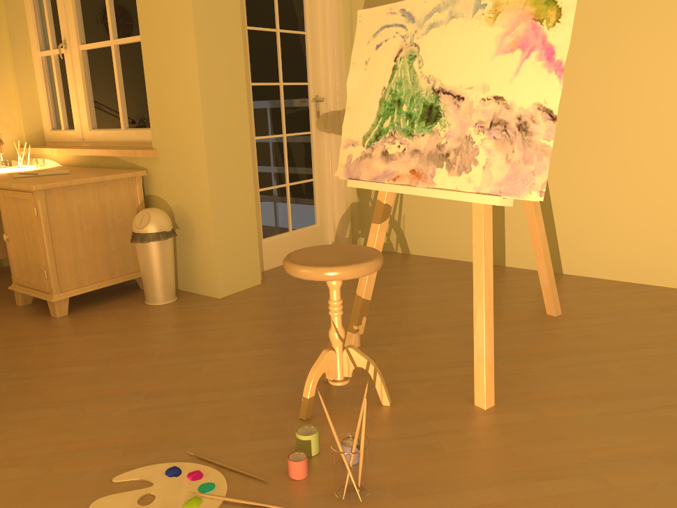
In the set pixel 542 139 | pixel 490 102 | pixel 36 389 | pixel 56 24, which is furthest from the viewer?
pixel 56 24

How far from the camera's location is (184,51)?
3.27 m

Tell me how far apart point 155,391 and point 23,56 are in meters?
3.18

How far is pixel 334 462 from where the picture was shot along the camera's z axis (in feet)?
5.52

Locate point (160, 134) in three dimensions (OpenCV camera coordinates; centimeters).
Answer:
(-102, -69, 354)

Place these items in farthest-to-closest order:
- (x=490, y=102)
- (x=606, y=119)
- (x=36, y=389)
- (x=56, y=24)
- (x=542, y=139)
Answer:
1. (x=56, y=24)
2. (x=606, y=119)
3. (x=36, y=389)
4. (x=490, y=102)
5. (x=542, y=139)

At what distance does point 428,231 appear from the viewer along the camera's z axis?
4.23 metres

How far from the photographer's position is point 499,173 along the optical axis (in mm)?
2034

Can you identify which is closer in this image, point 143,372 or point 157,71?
point 143,372

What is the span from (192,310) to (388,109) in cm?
160

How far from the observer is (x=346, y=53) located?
4283mm

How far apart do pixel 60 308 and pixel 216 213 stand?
0.97 metres

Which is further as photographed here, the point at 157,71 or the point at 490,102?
the point at 157,71

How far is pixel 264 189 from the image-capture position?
4.01 m

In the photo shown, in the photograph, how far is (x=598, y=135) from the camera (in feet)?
11.2

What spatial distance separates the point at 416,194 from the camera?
7.58ft

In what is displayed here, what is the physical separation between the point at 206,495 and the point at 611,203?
2745 millimetres

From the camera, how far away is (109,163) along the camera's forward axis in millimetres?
3917

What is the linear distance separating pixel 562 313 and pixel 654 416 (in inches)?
40.4

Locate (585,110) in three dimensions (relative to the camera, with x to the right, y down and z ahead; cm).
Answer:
(138, -80, 344)

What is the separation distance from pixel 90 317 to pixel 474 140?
7.48 feet

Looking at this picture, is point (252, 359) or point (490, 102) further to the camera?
point (252, 359)

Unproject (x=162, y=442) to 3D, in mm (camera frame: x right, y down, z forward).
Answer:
(-578, 620, 2038)
